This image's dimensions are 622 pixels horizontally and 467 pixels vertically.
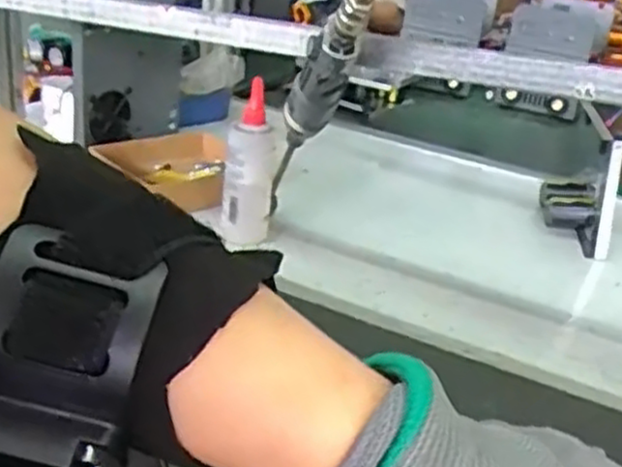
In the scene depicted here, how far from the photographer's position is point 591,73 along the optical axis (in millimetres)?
532

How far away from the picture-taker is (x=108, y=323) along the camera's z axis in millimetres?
165

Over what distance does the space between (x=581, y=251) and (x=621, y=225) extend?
194 millimetres

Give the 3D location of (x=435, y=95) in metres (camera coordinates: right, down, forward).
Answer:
(0.223, -0.248, 1.339)

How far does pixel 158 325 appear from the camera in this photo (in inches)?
6.61

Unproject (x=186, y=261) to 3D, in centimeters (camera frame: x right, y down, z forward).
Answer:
(-2.8, 0.6, 17.4)

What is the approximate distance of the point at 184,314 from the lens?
0.169 metres

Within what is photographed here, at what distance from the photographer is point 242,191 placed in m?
0.794

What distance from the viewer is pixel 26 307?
0.164 m

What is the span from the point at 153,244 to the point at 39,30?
2.761 ft

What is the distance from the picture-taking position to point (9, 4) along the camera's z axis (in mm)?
801

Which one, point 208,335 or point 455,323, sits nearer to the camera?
point 208,335

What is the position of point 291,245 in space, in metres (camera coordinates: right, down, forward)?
(-0.021, 0.013, 0.839)

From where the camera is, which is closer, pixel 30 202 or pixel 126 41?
pixel 30 202

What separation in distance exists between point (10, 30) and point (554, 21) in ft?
3.130

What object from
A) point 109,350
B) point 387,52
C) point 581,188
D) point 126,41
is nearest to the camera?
point 109,350

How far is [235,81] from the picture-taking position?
1157 millimetres

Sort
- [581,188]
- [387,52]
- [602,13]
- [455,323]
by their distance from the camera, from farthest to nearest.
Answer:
[602,13], [581,188], [455,323], [387,52]

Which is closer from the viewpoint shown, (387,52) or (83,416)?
(83,416)

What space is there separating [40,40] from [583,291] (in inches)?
28.68

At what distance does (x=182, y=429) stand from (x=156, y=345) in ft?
0.071

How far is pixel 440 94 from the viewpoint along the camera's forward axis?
1.357 meters

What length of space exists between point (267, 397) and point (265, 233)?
66.9 cm
